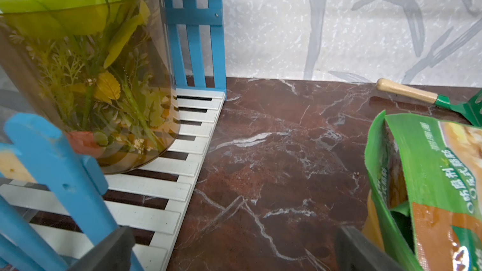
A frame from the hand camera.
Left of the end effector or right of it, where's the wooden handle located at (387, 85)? Should be right.
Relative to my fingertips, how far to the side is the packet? From here, 13.1 centimeters to the right.
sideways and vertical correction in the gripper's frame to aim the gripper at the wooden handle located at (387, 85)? The gripper should go 27.4 centimeters to the right and 3.6 centimeters down.
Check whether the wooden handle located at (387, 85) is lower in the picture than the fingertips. No.
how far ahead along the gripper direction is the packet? 3.5 centimeters more.
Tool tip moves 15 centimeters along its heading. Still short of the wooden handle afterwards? yes
